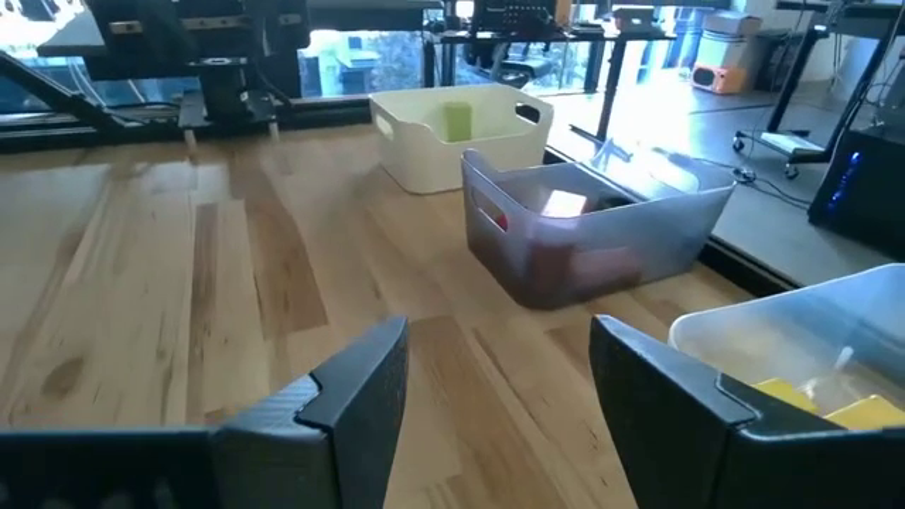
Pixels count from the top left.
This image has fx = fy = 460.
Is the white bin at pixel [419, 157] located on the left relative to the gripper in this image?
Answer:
Yes.
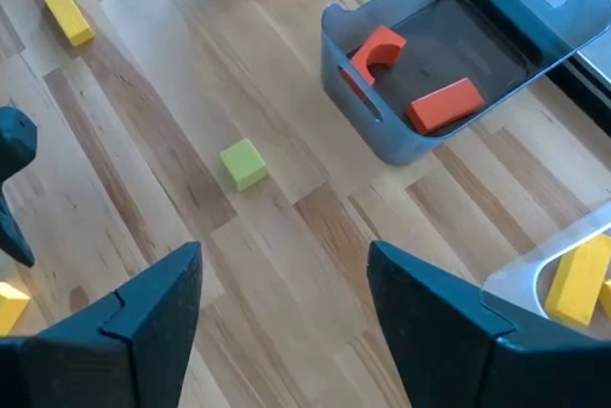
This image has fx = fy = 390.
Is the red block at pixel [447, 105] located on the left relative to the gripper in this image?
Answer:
No.
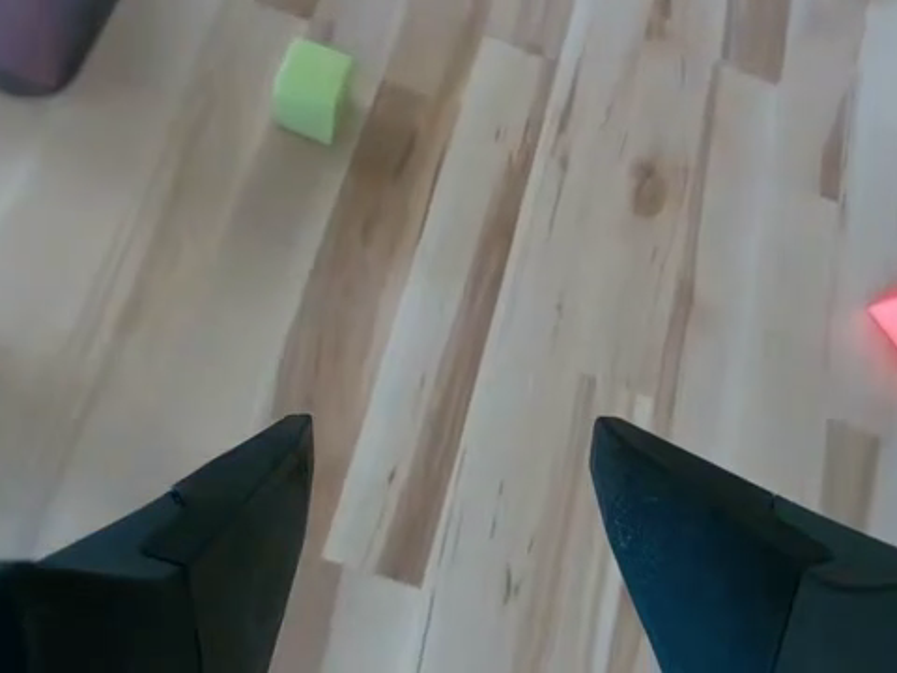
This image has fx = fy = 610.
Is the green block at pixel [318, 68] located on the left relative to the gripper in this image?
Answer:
Yes.
